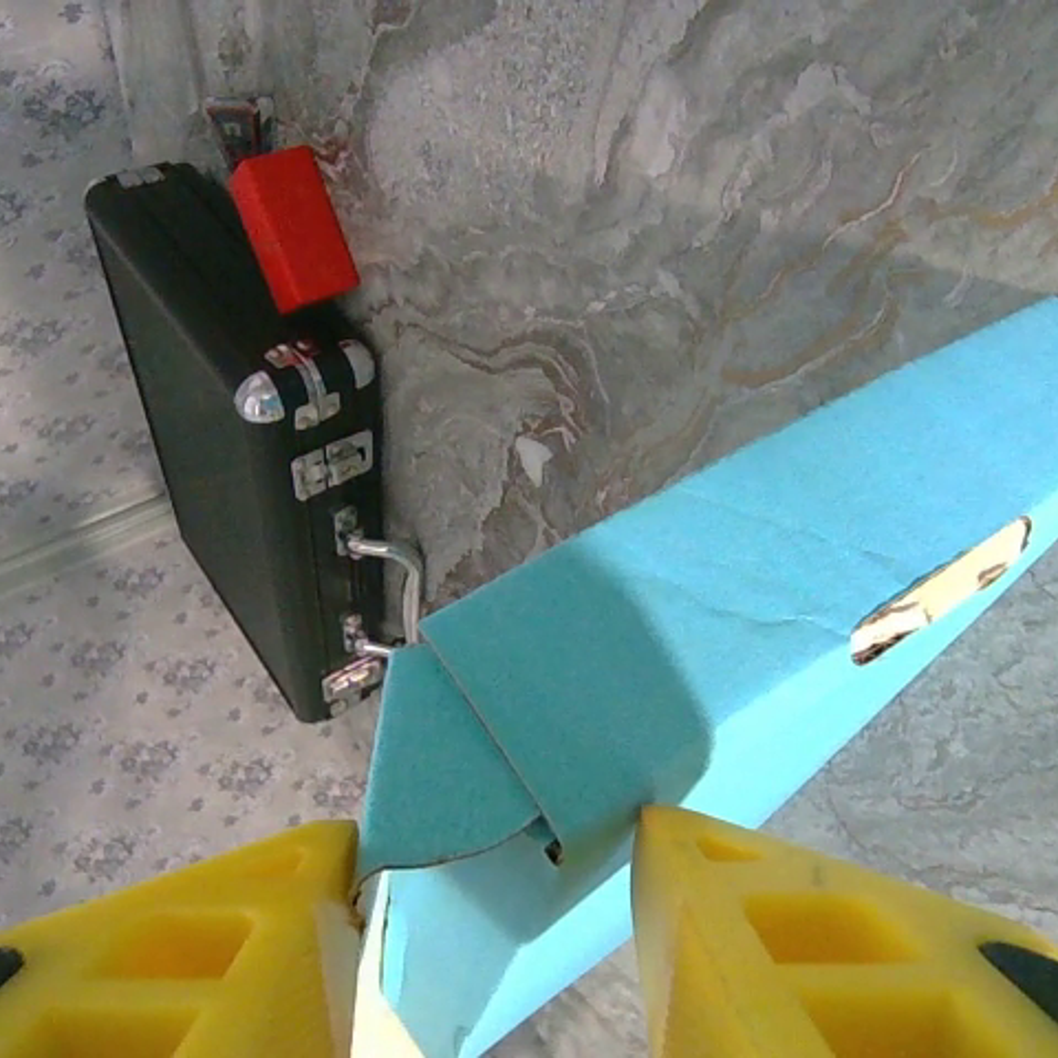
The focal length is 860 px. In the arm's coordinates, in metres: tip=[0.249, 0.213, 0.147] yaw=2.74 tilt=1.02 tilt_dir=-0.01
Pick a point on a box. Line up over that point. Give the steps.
Box: pixel (821, 552)
Spot straight below the gripper: (525, 840)
Error right in the picture ≈ -0.007 m (measured in the arm's xy plane; from this camera angle, the point appears right of the landing spot)
Error up in the picture ≈ 0.007 m
Picture right, in the arm's axes = (cos(yaw), sin(yaw)) = (cos(2.74), sin(2.74)) = (-0.920, 0.391)
Picture up, in the arm's axes = (-sin(yaw), cos(yaw)) = (-0.391, -0.920)
Move = error right * picture right + error up * picture up = -0.007 * (-0.920, 0.391) + 0.007 * (-0.391, -0.920) = (0.004, -0.009) m
Target = tip + move = (0.249, 0.213) + (0.004, -0.009) = (0.253, 0.204) m
Distance to move = sqrt(0.004^2 + (-0.009)^2) = 0.010 m
Lined up before the move (within 0.02 m)? 0.010 < 0.02, so yes
